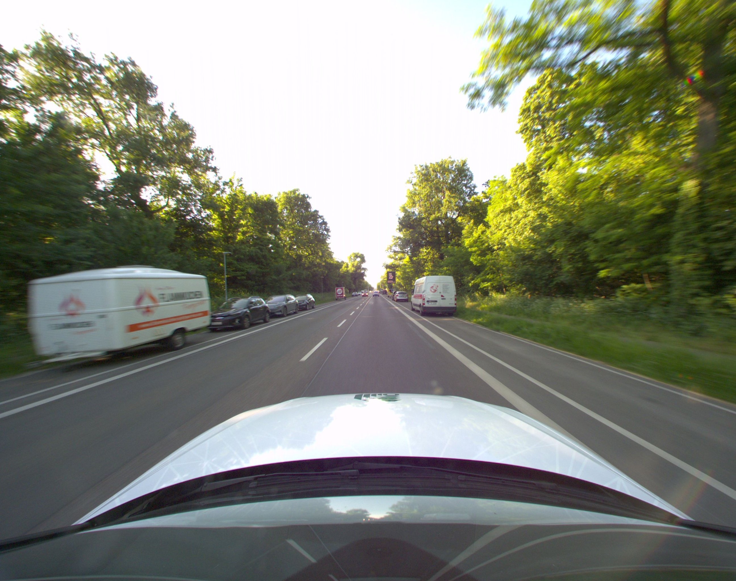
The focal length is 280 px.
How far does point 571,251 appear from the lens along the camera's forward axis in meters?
14.2

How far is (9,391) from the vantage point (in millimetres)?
5077

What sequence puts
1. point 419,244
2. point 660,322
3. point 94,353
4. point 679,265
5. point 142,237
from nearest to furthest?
1. point 94,353
2. point 679,265
3. point 660,322
4. point 142,237
5. point 419,244

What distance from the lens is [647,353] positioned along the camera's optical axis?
5485 millimetres

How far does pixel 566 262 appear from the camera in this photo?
1403cm

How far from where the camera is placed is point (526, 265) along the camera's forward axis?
1719 cm

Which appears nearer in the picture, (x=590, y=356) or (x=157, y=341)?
(x=590, y=356)

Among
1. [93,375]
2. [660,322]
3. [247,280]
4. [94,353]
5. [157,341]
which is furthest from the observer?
[247,280]

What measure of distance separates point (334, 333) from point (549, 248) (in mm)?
12914

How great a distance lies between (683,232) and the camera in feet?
29.9

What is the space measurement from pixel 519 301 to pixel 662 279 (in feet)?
24.1

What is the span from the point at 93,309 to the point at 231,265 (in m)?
27.9

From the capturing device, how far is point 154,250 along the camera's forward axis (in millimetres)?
16013

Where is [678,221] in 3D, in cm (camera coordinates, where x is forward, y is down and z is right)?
(920, -221, 1020)

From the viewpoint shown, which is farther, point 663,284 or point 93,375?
point 663,284

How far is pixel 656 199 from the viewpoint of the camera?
398 inches

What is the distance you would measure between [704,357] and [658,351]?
1.01 meters

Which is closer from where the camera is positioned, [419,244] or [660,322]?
[660,322]

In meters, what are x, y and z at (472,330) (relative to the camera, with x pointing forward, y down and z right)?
(10.61, 1.59, 3.82)

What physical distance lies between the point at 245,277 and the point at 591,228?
107 ft

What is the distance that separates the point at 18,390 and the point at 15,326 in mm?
8087

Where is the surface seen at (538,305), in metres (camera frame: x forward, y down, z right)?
(15.41, 0.95, 9.24)

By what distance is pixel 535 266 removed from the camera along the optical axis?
1682cm
